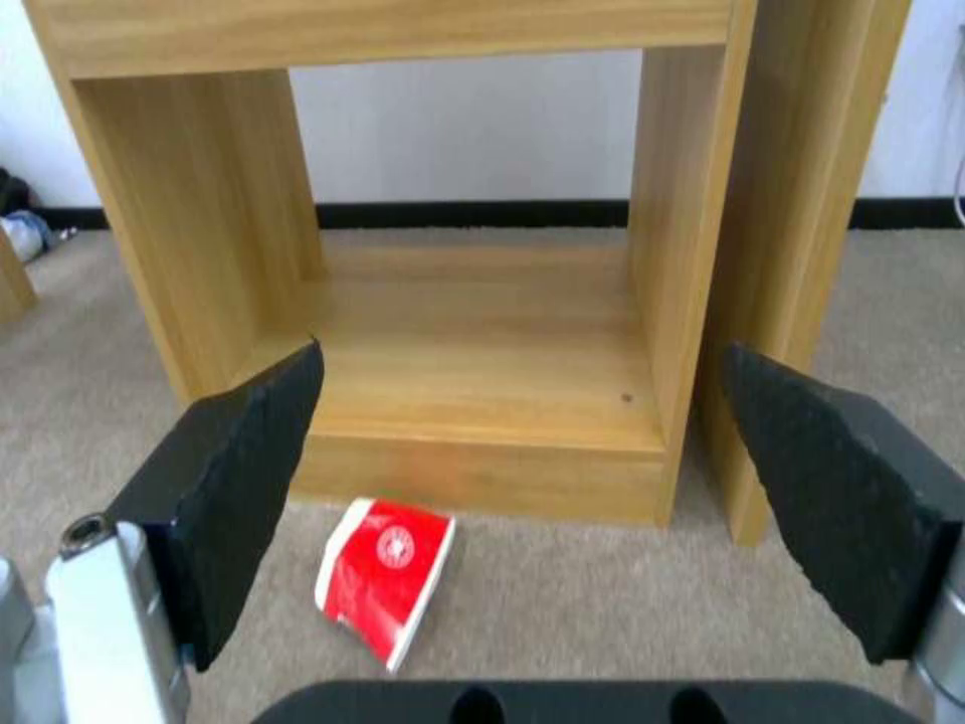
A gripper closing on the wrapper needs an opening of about 12 cm.
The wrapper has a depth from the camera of 51 cm.
